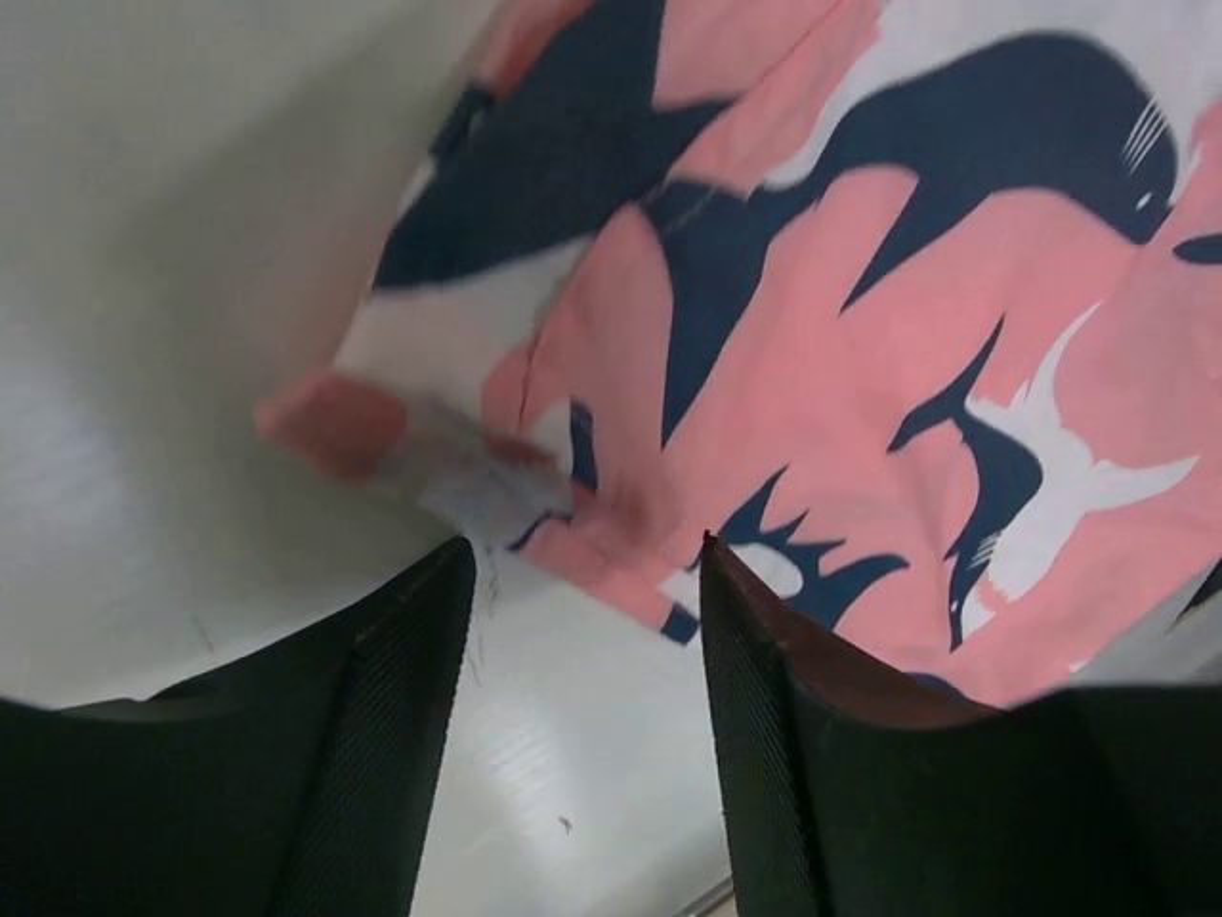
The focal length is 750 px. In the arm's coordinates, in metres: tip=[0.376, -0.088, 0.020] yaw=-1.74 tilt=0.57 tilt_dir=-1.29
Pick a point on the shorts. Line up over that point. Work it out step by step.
Shorts: at (898, 325)
Going straight down, the gripper lands at: (552, 511)
Error right in the image ≈ 0.089 m
Error up in the image ≈ 0.024 m
Image right, in the arm's axes = (cos(yaw), sin(yaw)) = (cos(-1.74), sin(-1.74)) = (-0.168, -0.986)
Image up, in the arm's axes = (-sin(yaw), cos(yaw)) = (0.986, -0.168)
Move = error right × image right + error up × image up = 0.089 × (-0.168, -0.986) + 0.024 × (0.986, -0.168) = (0.009, -0.092) m
New position = tip + move = (0.376, -0.088) + (0.009, -0.092) = (0.385, -0.180) m
Length of the move = √(0.009² + (-0.092)²) = 0.092 m
Lined up to begin with (within 0.02 m)? 0.092 ≥ 0.02, so no
